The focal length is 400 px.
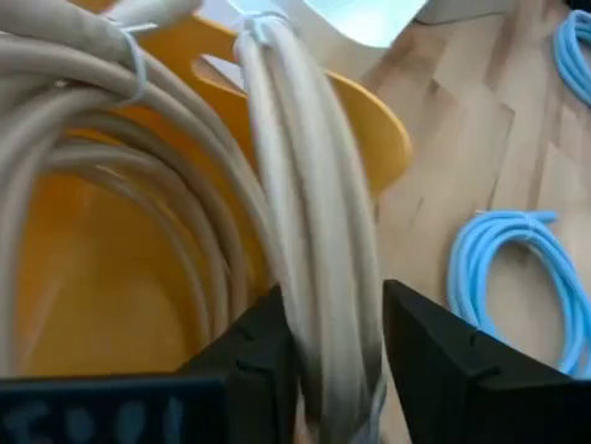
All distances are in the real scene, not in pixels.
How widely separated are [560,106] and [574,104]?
1.17 inches

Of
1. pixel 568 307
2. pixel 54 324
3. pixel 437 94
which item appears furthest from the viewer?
pixel 437 94

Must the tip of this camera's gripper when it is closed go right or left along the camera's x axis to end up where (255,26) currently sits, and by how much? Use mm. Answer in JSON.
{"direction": "left", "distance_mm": 23}

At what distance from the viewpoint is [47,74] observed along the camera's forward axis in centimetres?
8.9

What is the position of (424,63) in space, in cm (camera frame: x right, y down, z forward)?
(11.0, -13.5, 33.6)

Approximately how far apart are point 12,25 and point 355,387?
0.322 ft

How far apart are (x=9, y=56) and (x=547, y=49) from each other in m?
0.52

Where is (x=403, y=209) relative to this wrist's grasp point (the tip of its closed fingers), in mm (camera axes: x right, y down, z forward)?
(58, -29, 156)

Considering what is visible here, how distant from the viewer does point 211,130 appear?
0.428 feet

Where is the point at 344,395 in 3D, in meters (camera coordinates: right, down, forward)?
(0.010, 0.034, 0.078)

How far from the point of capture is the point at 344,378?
0.252 feet

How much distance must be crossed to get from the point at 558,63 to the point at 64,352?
0.52 meters

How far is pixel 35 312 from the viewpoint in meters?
0.16

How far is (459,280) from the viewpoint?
0.24 metres

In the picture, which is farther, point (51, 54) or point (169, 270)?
point (169, 270)

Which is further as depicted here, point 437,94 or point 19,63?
point 437,94

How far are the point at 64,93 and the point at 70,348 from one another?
11.0 centimetres

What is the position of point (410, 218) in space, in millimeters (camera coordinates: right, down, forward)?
(77, -2, 264)

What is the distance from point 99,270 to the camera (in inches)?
6.72

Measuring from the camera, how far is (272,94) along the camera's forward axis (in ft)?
0.27

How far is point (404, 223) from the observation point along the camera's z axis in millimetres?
261

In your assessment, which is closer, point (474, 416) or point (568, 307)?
point (474, 416)

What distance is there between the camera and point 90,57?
0.312 ft

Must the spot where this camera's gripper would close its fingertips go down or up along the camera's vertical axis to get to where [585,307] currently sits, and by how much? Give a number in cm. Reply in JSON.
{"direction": "down", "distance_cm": 4.2}

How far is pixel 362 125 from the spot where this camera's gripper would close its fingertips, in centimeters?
9.6

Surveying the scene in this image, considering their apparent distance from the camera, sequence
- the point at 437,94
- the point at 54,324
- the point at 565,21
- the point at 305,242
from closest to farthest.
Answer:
the point at 305,242 → the point at 54,324 → the point at 437,94 → the point at 565,21
